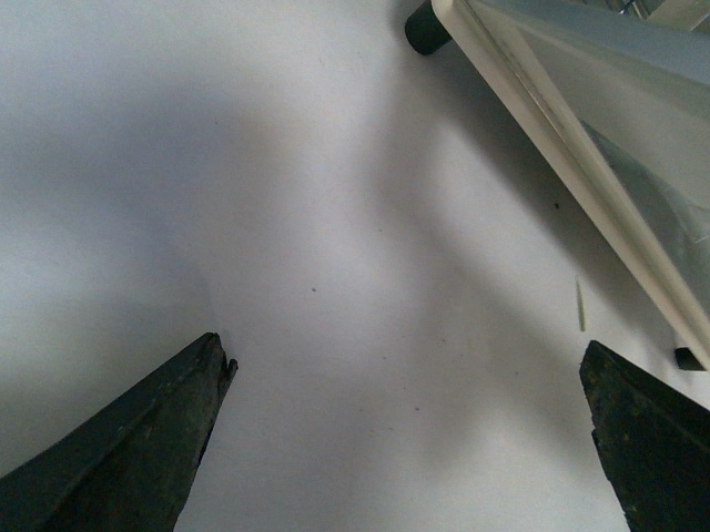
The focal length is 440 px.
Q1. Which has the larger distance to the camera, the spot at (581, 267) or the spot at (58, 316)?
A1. the spot at (581, 267)

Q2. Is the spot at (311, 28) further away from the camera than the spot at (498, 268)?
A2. no

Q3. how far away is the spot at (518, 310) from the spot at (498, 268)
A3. 2.2 cm

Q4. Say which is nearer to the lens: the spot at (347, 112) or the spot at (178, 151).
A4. the spot at (178, 151)

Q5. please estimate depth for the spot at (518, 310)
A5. 19.6 cm

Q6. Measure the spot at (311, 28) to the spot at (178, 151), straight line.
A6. 6.7 cm

